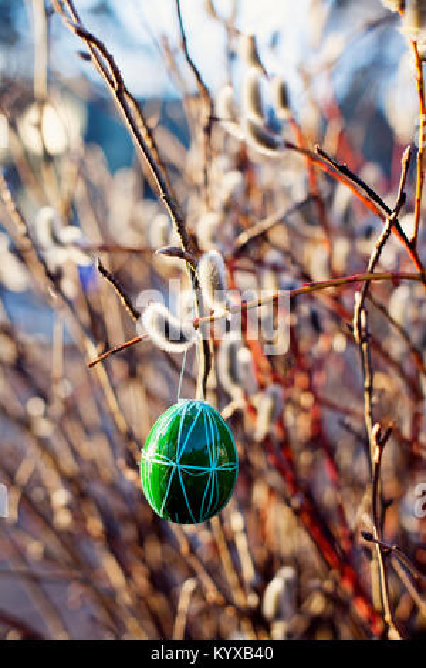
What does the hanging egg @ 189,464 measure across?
~1.8 inches.

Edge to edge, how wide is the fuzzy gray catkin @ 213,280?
~0.5 inches.

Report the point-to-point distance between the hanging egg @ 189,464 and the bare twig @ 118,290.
~3.4 inches.

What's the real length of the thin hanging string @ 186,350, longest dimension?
~2.4 inches.

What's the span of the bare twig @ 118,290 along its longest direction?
~1.3 inches.

